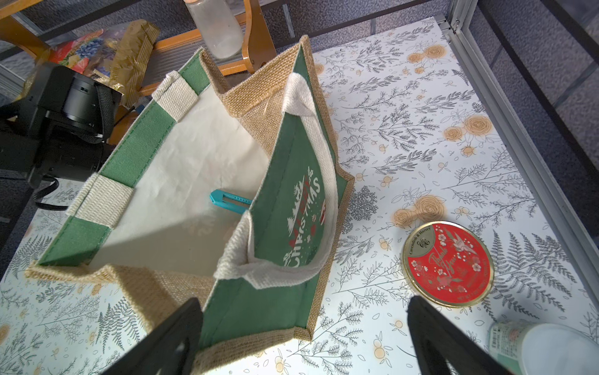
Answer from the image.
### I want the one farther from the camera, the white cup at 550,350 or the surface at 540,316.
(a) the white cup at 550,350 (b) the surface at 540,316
b

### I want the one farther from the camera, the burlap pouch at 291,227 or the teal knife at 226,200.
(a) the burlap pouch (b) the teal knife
b

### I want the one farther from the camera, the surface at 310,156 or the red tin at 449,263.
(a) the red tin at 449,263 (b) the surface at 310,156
a

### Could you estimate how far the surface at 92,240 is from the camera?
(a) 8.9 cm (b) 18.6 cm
b

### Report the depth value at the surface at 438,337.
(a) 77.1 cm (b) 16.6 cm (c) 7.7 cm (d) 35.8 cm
c

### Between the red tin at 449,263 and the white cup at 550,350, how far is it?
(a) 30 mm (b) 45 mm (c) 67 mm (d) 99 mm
d

